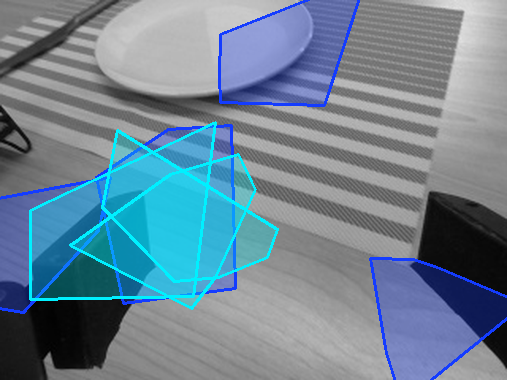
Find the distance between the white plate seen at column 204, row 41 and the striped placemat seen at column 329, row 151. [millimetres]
The real-world distance between the white plate seen at column 204, row 41 and the striped placemat seen at column 329, row 151 is approximately 179 mm.

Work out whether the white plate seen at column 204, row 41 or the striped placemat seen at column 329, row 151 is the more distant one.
Given the white plate seen at column 204, row 41 and the striped placemat seen at column 329, row 151, the farther one from the lens is the white plate.

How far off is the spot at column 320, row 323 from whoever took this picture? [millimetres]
The camera is separated from the spot at column 320, row 323 by 169 mm.

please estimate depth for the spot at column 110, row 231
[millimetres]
The camera sees the spot at column 110, row 231 at a depth of 75 mm.

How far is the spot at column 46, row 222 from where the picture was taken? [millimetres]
Measured from the camera, the spot at column 46, row 222 is 218 mm away.

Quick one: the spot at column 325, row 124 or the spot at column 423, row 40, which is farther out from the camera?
From the camera's viewpoint, the farther of the spot at column 423, row 40 and the spot at column 325, row 124 is the spot at column 423, row 40.

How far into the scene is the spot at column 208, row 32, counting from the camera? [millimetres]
In this image, the depth of the spot at column 208, row 32 is roughly 341 mm.

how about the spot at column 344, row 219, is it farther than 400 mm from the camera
Nope.

